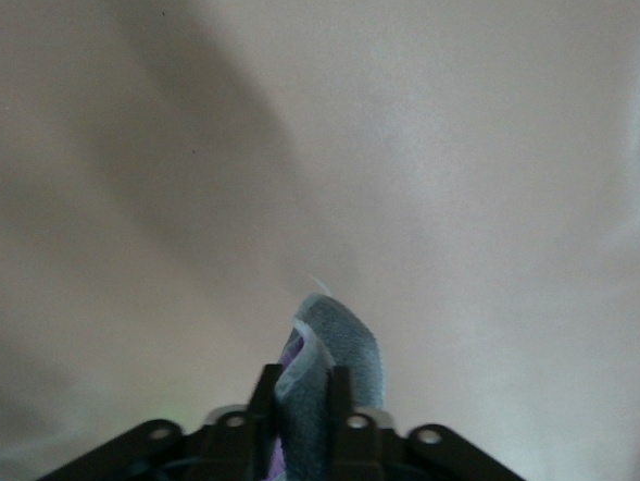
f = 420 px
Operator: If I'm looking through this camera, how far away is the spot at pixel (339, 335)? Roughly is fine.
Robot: The spot at pixel (339, 335) sits about 7 inches away.
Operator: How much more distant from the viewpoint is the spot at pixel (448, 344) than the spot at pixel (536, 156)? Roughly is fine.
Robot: By about 7 inches.
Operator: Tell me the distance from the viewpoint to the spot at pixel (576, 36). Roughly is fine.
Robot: 13 inches or so.
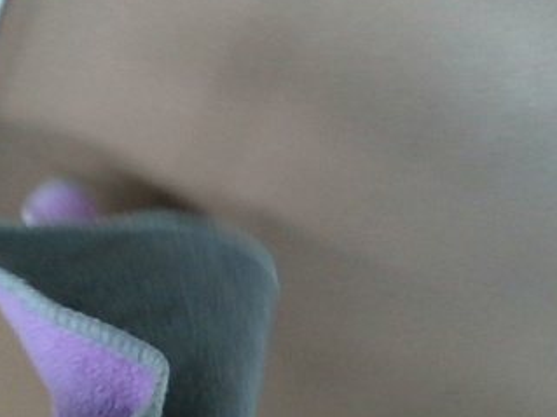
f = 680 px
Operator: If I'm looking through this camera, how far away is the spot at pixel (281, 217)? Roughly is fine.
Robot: The spot at pixel (281, 217) sits about 14 inches away.
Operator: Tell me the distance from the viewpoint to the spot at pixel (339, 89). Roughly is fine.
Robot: 13 inches or so.
